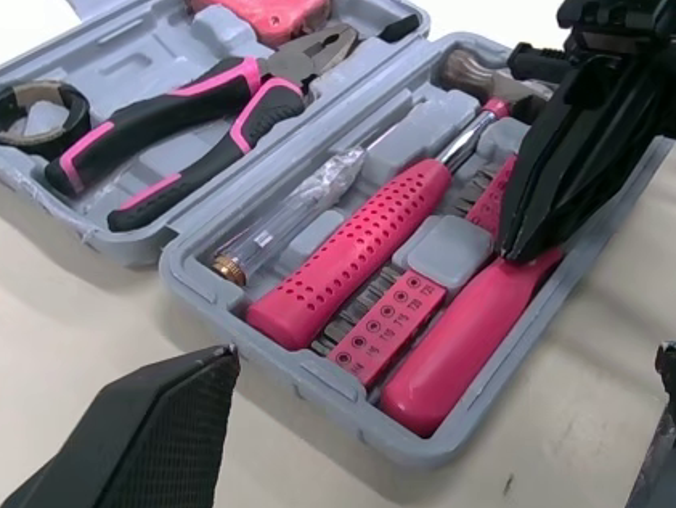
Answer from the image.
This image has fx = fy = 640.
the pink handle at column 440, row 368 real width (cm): 2.0
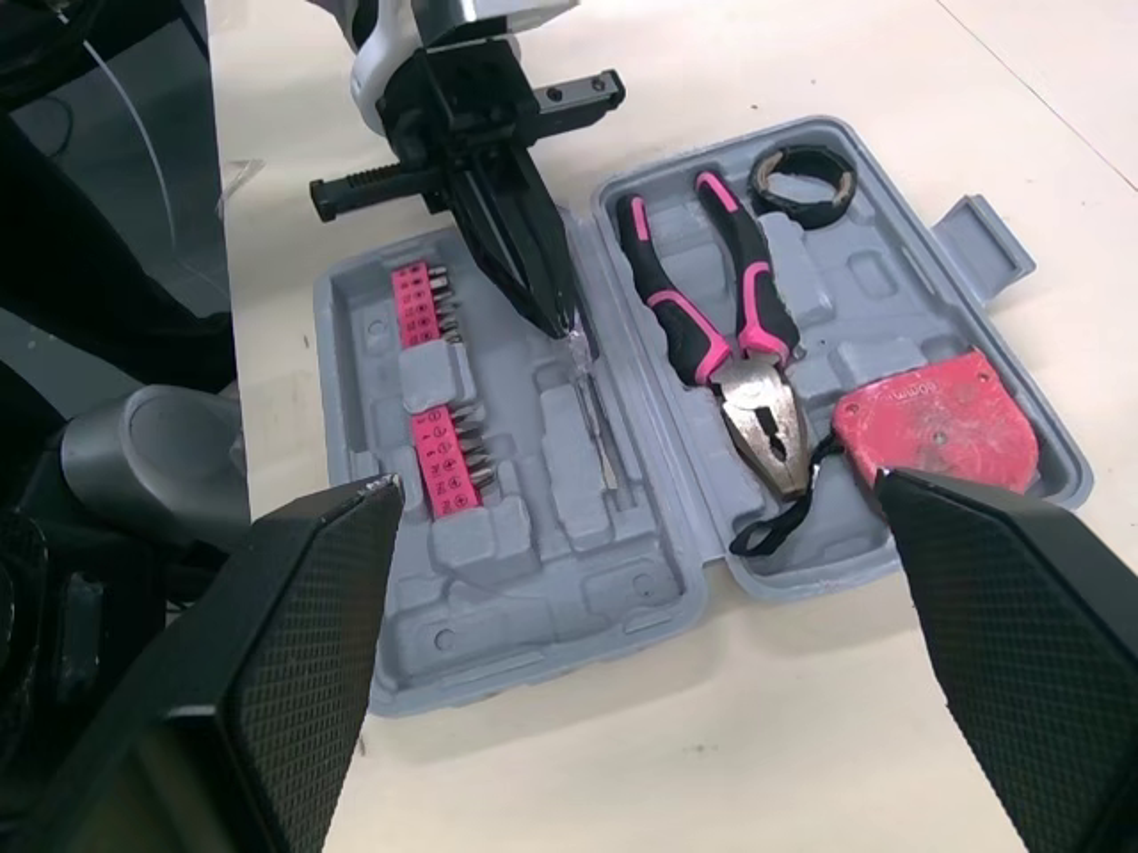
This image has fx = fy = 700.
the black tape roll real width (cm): 4.4
